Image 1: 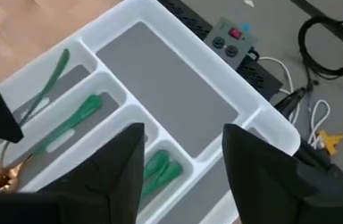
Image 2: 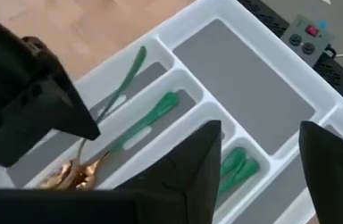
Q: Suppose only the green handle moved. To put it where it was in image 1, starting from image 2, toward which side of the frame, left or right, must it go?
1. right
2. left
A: 2
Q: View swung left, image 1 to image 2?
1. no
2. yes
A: 2
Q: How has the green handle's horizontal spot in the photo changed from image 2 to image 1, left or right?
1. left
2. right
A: 1
